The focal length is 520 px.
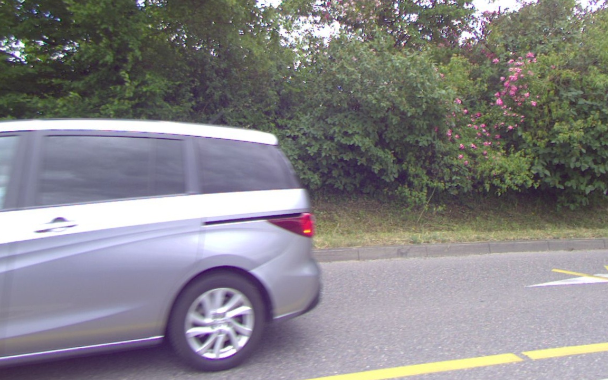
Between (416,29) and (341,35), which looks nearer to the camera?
(341,35)

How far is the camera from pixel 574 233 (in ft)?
26.8

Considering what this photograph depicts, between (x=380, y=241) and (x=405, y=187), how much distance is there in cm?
204

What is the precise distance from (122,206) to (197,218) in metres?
0.47

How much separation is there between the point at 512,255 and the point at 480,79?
3.96 m

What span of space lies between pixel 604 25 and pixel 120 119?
361 inches

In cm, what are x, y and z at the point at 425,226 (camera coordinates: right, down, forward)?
(204, 58, 893)

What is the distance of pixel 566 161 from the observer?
29.9ft

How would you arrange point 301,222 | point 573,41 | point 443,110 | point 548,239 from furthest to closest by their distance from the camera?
point 573,41
point 443,110
point 548,239
point 301,222

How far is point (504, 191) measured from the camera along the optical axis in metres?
10.6

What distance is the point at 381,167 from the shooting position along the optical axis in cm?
908

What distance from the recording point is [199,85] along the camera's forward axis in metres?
9.87

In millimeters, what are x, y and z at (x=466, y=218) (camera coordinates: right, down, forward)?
(2914, 474, 9592)

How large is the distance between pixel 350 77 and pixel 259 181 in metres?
4.61

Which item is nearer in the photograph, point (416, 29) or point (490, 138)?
point (490, 138)

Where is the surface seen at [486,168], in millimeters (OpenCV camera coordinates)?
(3112, -363, 9049)

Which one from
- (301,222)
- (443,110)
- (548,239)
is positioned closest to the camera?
(301,222)

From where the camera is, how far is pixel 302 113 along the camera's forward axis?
10.6 meters

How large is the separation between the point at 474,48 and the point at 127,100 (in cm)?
726

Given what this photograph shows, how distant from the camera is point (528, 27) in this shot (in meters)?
10.2

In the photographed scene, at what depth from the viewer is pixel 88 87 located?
7722 mm

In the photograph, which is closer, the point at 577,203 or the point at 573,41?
the point at 573,41

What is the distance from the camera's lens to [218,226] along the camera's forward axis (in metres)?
3.34
